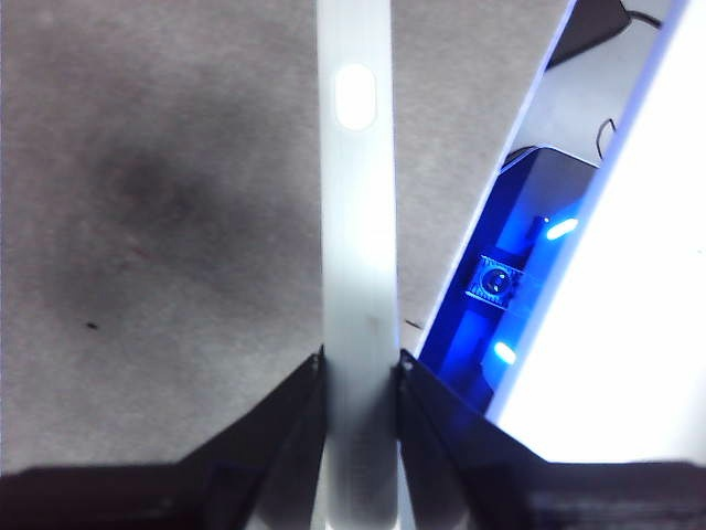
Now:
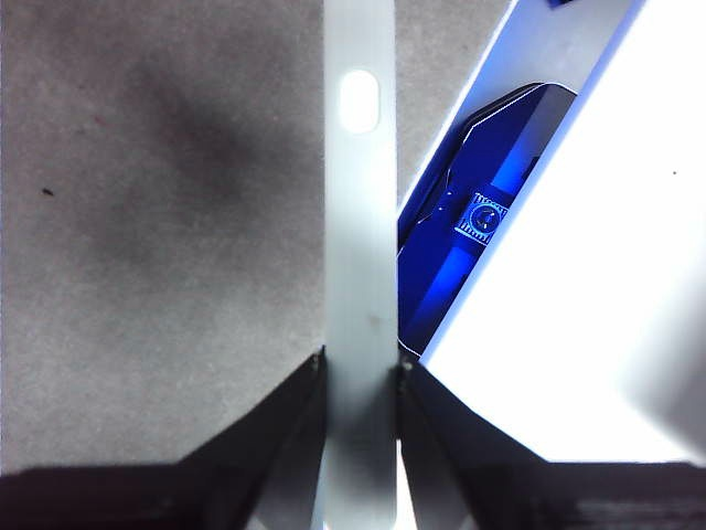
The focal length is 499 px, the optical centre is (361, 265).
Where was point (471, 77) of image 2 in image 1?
[491, 181]
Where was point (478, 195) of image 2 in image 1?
[485, 259]
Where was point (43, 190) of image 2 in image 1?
[89, 320]
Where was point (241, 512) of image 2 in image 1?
on the gripper
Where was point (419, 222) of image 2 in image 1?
hidden
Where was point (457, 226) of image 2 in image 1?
[468, 290]
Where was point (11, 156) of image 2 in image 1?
[57, 290]
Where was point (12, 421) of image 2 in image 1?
out of view
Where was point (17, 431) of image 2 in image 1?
out of view
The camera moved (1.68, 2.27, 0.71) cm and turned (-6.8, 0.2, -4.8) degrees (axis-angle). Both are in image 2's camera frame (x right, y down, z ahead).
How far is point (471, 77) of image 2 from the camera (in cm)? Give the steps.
Same point in image 1: (491, 181)
Lens distortion: small
With the camera's turn undone = (491, 181) rotated by (6.8, -0.2, 4.8) degrees = (502, 130)
Shift in y = 130 - 77 = 53 px
Pixels from centre = 130 - 265 = -135 px
Depth = (focal length × move down - pixels from centre × move ahead) / shift = (499 × 2.27 - (-135) × 0.71) / 53 = (1132.73 - (-95.85)) / 53 = 1228.58 / 53 = 23.2 cm
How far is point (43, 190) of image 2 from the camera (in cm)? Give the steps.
Same point in image 1: (89, 320)
Lens distortion: small
With the camera's turn undone = (89, 320) rotated by (6.8, -0.2, 4.8) degrees = (86, 238)
Shift in y = 238 - 190 = 48 px
Pixels from centre = 238 - 265 = -27 px
Depth = (focal length × move down - pixels from centre × move ahead) / shift = (499 × 2.27 - (-27) × 0.71) / 48 = (1132.73 - (-19.17)) / 48 = 1151.9 / 48 = 24.0 cm
